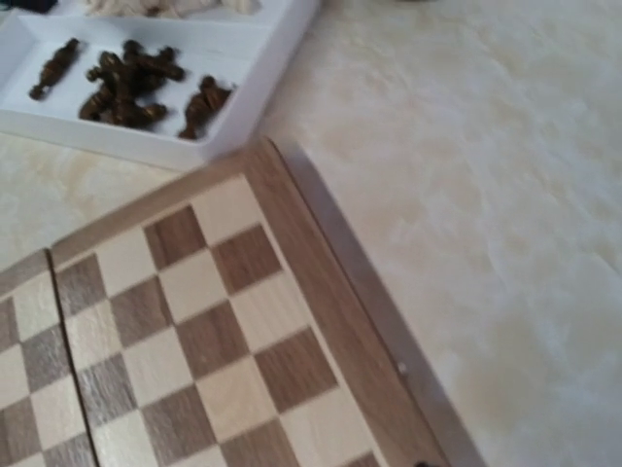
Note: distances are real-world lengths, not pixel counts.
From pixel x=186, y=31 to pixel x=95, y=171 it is 5 inches.
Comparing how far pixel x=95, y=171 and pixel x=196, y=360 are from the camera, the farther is pixel x=95, y=171.
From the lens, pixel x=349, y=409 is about 8 inches away.
